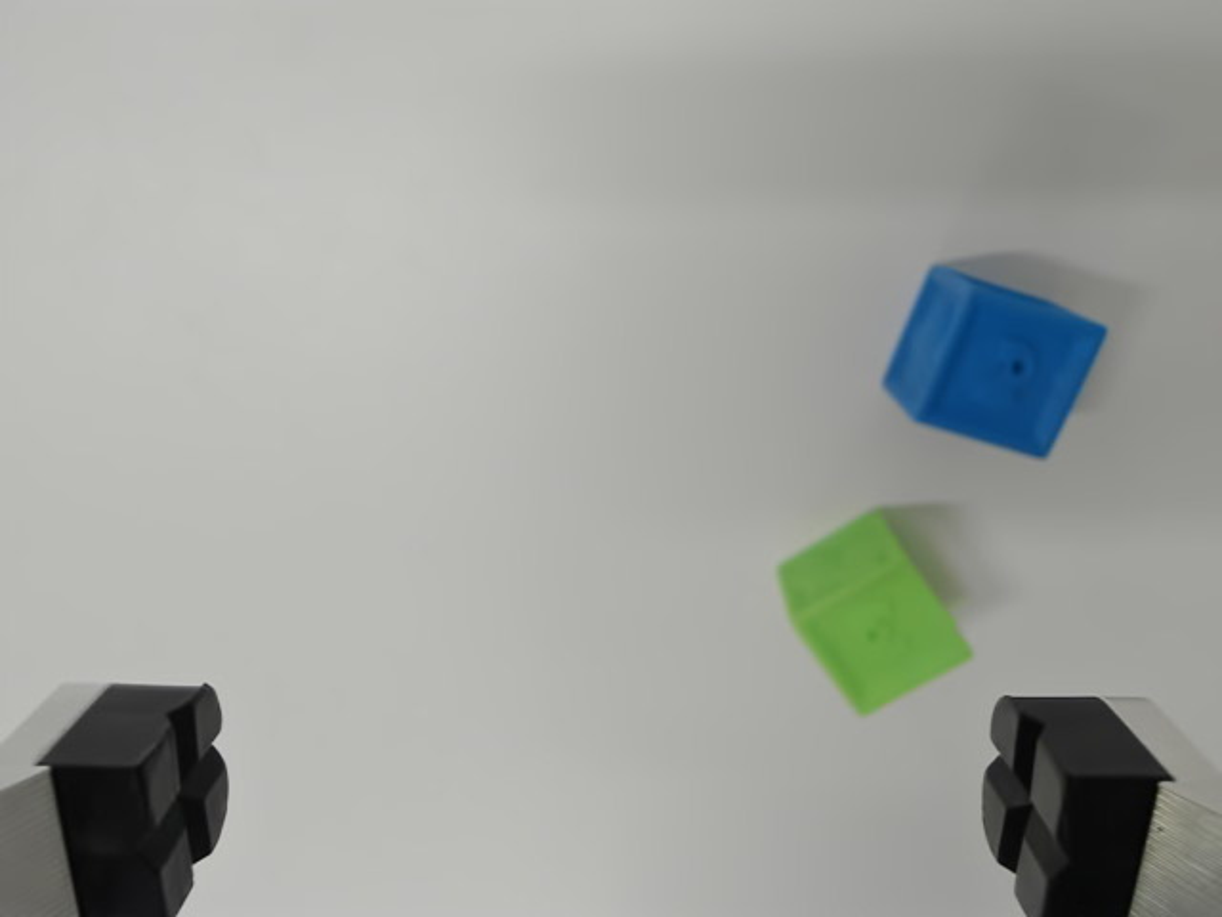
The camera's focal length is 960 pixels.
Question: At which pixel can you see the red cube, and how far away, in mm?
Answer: This image doesn't seem to have a red cube in it.

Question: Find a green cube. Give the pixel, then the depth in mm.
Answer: column 873, row 612, 399 mm

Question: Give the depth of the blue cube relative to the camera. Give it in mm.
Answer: 363 mm.

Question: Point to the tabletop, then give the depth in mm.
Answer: column 421, row 344, 421 mm

